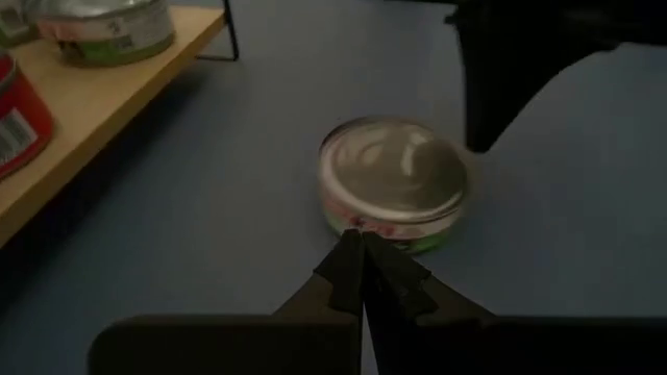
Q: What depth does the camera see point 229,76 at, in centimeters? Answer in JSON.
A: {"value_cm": 30.6}
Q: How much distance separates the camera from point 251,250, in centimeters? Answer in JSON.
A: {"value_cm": 18.1}
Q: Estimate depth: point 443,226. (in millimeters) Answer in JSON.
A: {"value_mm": 168}
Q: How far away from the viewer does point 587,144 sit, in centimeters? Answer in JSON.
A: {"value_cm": 24.9}
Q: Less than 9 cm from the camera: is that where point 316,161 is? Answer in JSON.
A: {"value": false}
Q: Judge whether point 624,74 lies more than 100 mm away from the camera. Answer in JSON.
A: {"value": true}
